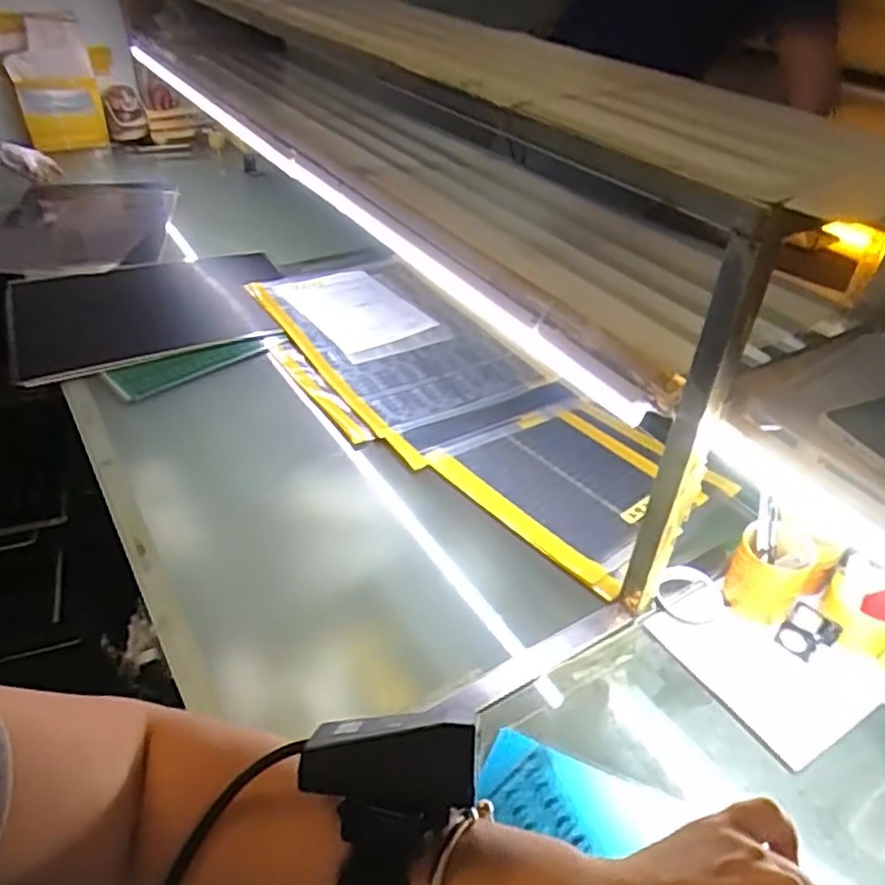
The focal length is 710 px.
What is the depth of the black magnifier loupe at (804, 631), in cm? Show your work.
Endpoints: (789, 612), (833, 645)
True size ≈ 6.4 cm
Apparent size = sqrt((833 - 789)^2 + (645 - 612)^2) = 55 px
Distance = focal length * true size / apparent size = 710 * 6.4 / 55 = 82.6 cm
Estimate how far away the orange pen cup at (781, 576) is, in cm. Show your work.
Endpoints: (791, 528), (743, 618)
True size ≈ 12.3 cm
Apparent size = sqrt((791 - 743)^2 + (618 - 528)^2) = 102 px
Distance = focal length * true size / apparent size = 710 * 12.3 / 102 = 85.6 cm
